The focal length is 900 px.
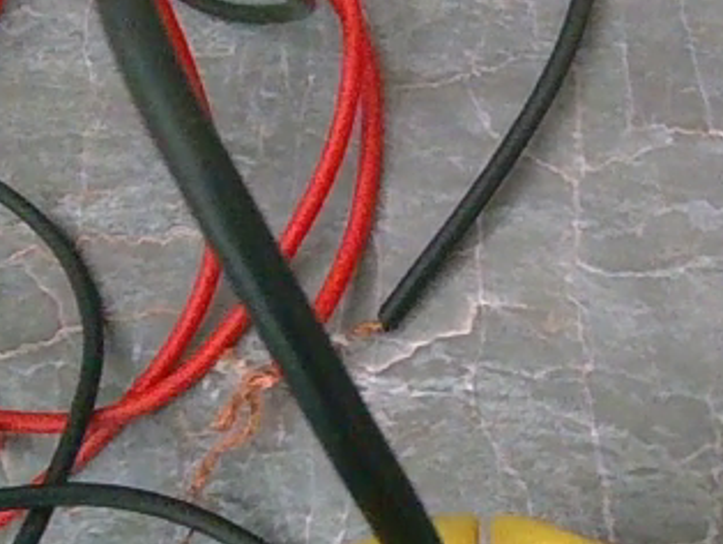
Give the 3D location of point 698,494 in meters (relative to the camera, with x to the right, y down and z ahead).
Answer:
(0.041, 0.027, 0.107)

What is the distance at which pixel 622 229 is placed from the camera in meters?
0.12

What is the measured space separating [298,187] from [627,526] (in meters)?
0.07

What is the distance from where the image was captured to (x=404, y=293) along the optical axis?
13.0cm

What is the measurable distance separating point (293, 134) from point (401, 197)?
0.93 inches

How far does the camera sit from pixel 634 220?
11.8 centimetres

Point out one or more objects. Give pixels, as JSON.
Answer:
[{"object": "black cable", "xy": [240, 257]}]

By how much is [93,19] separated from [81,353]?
0.06 metres

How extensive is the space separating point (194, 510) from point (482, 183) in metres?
0.06

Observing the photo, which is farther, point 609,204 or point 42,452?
point 42,452

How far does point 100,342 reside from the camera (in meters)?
0.16

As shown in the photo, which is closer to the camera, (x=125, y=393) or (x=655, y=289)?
(x=655, y=289)

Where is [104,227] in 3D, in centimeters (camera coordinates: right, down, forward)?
(-4.4, -0.8, 16.4)

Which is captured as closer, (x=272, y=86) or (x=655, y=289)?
(x=655, y=289)

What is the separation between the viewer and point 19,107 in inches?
7.13

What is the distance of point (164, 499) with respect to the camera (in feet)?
0.45

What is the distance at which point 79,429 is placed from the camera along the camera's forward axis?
5.90 inches

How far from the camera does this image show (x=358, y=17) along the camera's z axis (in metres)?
0.14
